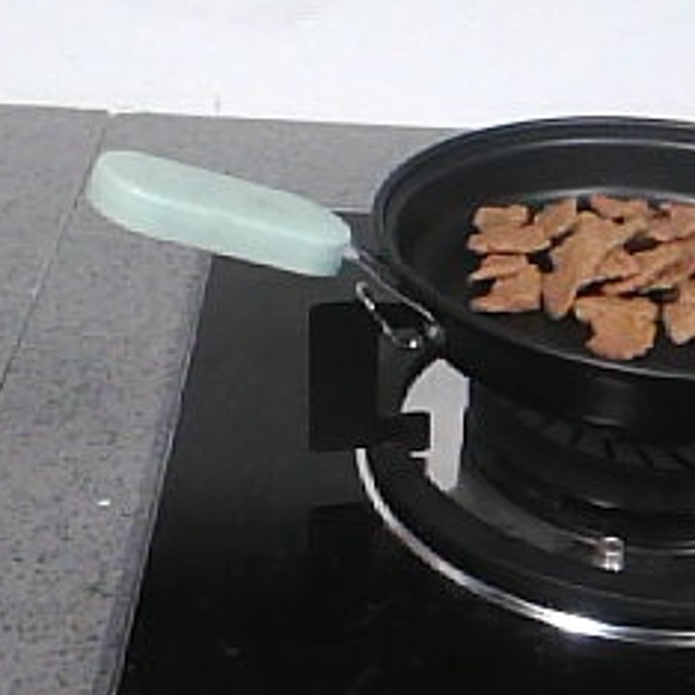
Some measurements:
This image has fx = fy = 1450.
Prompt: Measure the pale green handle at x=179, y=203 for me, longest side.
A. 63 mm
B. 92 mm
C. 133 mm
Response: A

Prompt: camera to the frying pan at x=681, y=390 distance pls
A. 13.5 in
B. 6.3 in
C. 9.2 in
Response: A

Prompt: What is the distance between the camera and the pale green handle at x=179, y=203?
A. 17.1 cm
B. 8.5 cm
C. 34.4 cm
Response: C

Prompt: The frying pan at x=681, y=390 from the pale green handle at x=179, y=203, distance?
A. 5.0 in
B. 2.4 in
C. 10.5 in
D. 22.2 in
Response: A

